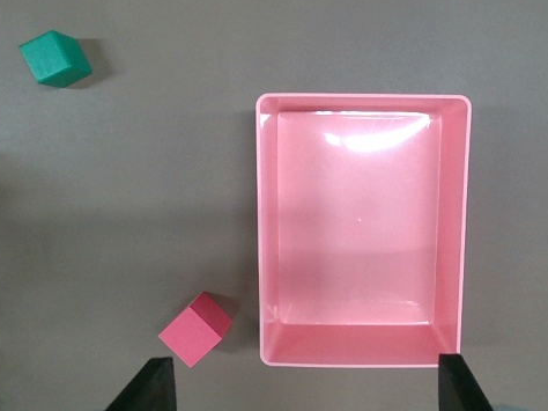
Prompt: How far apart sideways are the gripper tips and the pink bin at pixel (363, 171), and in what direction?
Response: right: 2.0 inches

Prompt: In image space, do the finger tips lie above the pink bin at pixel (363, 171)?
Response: no

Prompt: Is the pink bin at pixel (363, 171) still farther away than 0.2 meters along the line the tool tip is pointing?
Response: yes

